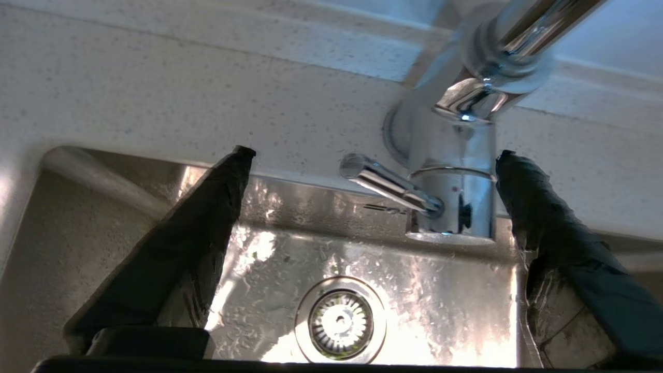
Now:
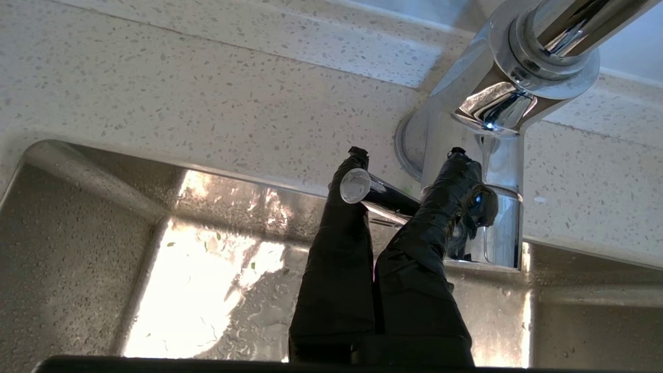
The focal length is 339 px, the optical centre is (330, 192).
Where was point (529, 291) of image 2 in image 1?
[515, 265]
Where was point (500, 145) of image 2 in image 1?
[474, 134]
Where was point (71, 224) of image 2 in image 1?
[85, 223]
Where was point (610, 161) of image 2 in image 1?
[579, 141]
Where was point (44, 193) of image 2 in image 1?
[60, 195]
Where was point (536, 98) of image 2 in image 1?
[502, 92]
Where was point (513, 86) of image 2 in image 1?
[481, 83]
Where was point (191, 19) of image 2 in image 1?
[189, 27]
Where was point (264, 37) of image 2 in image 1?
[258, 40]
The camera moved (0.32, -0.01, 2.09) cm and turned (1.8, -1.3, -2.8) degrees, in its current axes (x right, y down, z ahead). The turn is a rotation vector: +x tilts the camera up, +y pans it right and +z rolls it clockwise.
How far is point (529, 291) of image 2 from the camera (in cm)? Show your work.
In image 1: (515, 265)
Lens distortion: small
Corrected for the turn = (515, 265) rotated by (-1.8, 1.3, 2.8) degrees = (522, 287)
Disparity in x = 522 - 529 = -7 px, too small to triangulate
Depth by eye: about 41.9 cm
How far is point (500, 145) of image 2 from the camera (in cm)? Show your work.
In image 1: (474, 134)
Lens distortion: small
Corrected for the turn = (474, 134) rotated by (-1.8, 1.3, 2.8) degrees = (485, 152)
Disparity in x = 485 - 500 = -15 px
Pixels from centre = 485 - 330 = 155 px
Depth = (focal length * move right - pixels from centre * move ahead) / disparity = (339 * 0.32 - 155 * 2.09) / (-15) = (108.48 - 323.95) / (-15) = -215.47 / (-15) = 14.4 cm
